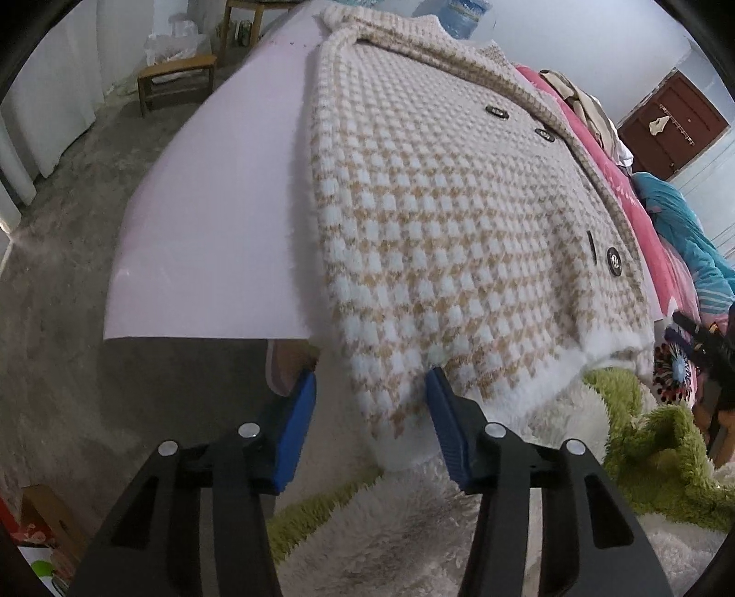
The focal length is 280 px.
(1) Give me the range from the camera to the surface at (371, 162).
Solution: 4.9in.
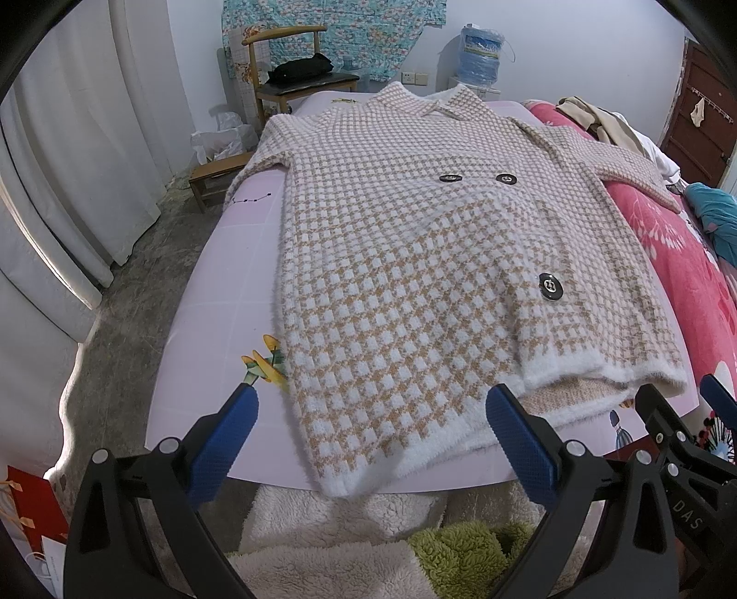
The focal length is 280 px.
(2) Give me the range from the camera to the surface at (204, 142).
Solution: 42.6in.
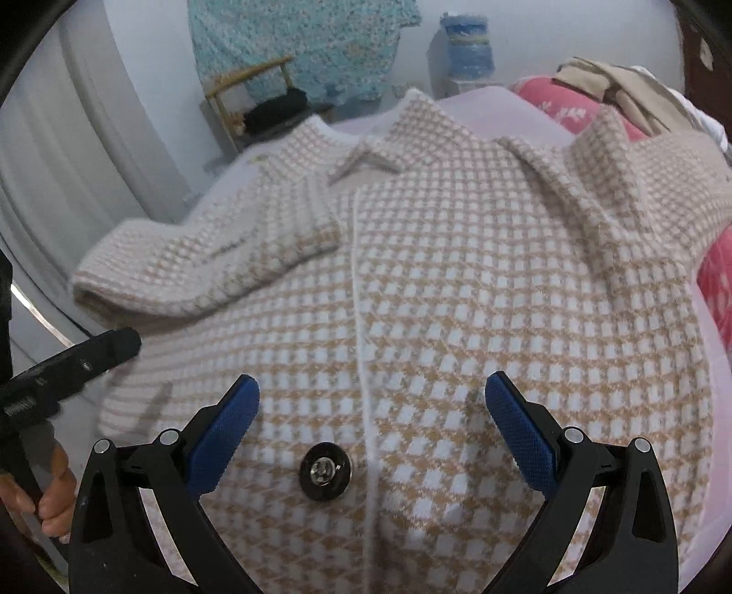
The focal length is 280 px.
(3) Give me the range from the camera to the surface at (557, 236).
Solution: 6.0in.
